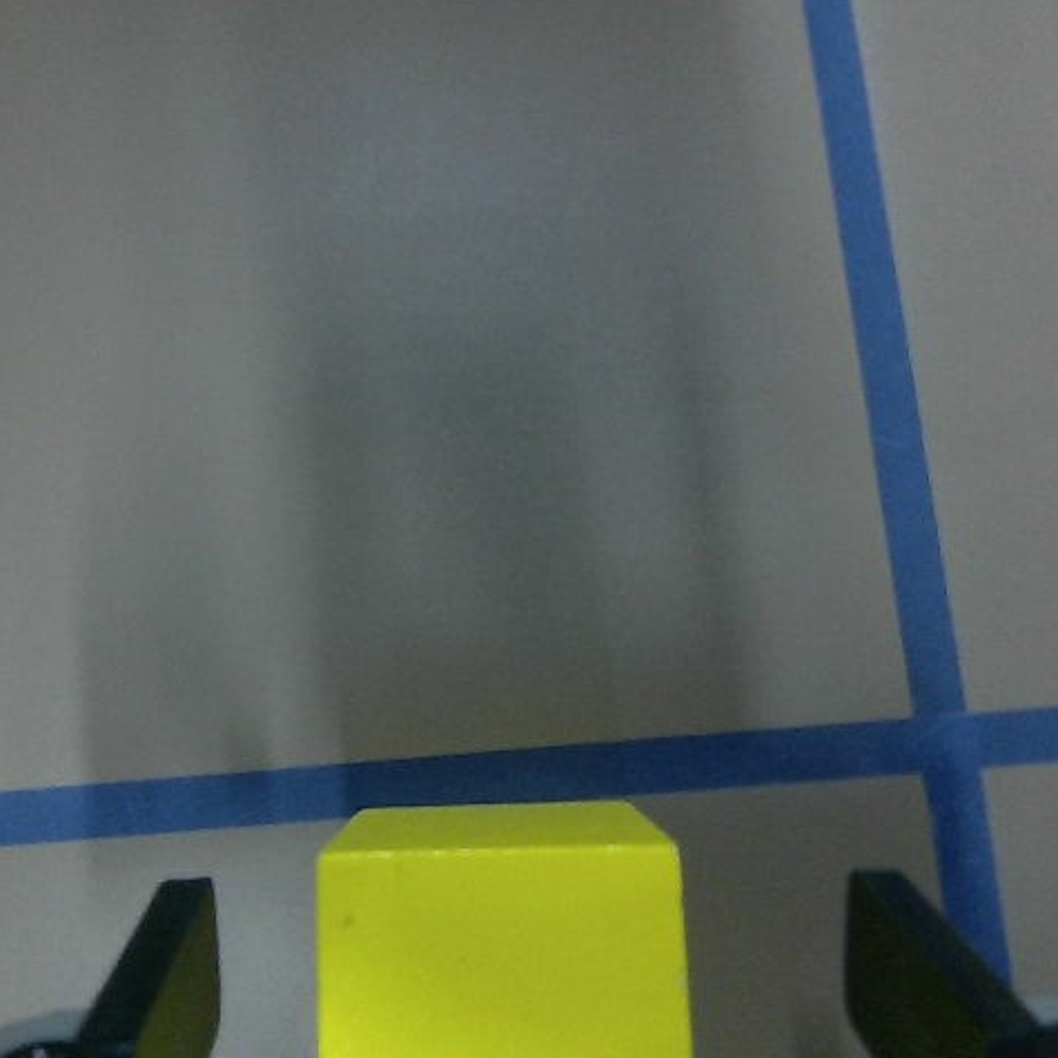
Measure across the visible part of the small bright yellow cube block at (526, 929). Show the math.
True size ≈ 4.9 cm
Opposite edges: (319, 929), (682, 929)
Size in the image = 682 − 319 = 363 px
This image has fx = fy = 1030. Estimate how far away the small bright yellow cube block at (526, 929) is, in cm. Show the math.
Distance from the camera = focal length × true size / size in the image = 1030 × 4.9 / 363 = 13.9 cm
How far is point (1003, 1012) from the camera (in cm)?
11.0
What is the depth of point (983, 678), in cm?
19.1
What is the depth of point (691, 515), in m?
0.20
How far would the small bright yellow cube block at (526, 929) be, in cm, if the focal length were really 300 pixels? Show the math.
Distance from the camera = focal length × true size / size in the image = 300 × 4.9 / 363 = 4.0 cm
